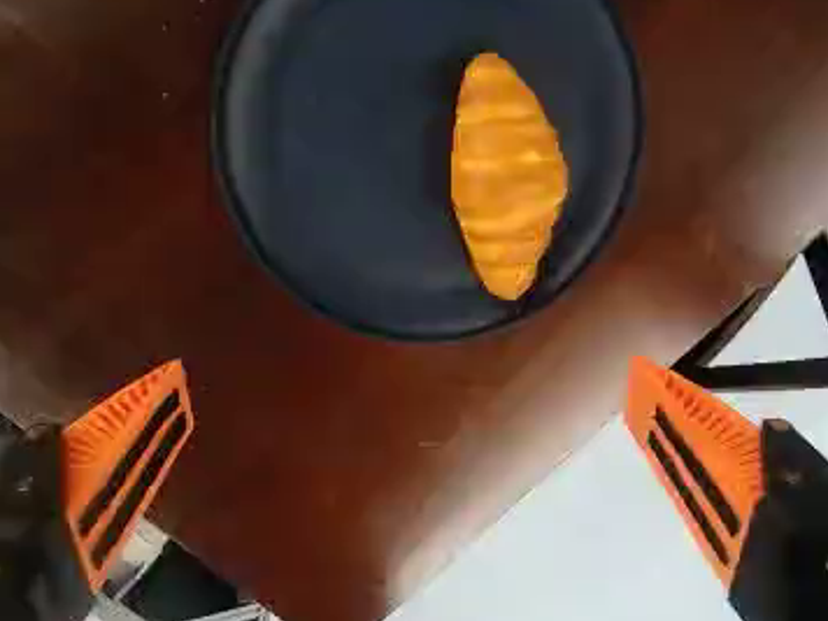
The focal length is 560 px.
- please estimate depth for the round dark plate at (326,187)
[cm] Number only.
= 34.8
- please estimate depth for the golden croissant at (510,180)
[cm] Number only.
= 31.0
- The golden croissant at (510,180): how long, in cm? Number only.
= 13.8
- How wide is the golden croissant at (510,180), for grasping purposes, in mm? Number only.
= 66
